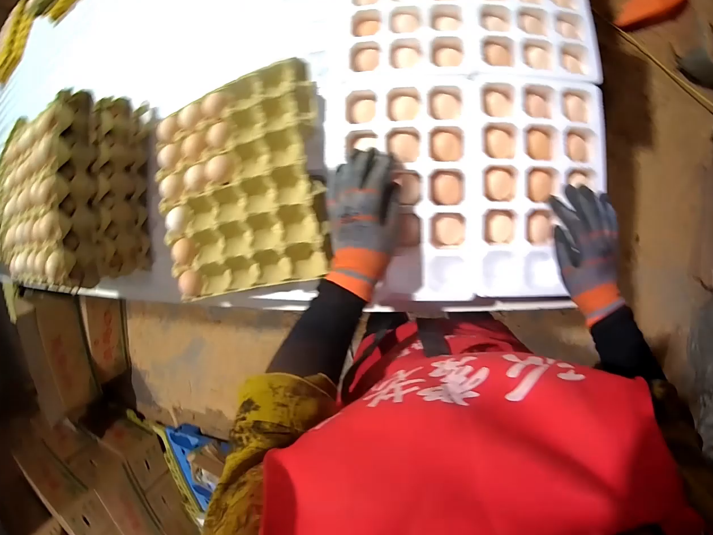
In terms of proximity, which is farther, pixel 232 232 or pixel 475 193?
pixel 232 232

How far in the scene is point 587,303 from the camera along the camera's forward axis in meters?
0.357

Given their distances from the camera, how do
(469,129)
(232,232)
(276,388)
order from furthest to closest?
(232,232), (469,129), (276,388)

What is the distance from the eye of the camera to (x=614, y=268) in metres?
0.334

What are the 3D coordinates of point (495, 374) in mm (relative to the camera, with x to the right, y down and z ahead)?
(110, 89, 259)

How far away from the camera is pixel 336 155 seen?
45.0 centimetres

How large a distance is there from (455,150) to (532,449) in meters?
0.381

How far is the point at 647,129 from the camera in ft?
3.321

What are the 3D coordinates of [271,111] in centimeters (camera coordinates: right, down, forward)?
(-12.2, -20.6, 42.8)

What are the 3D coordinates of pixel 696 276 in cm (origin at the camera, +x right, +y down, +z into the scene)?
(155.2, 6.6, 104.1)

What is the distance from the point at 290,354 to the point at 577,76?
51.5 cm

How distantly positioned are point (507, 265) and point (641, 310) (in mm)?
1302

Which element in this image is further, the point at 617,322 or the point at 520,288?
the point at 520,288

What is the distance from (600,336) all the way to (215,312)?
165.5 cm

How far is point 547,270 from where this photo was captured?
0.437m

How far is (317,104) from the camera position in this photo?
1.424ft

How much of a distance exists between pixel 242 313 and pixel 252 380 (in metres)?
1.432

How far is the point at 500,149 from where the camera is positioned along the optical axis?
16.62 inches

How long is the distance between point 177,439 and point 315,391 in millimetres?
2218

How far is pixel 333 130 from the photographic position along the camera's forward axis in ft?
1.457

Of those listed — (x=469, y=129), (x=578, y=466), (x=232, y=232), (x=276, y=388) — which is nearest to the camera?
(x=578, y=466)

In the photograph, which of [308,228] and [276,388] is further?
[308,228]

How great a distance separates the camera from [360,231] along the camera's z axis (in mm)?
381
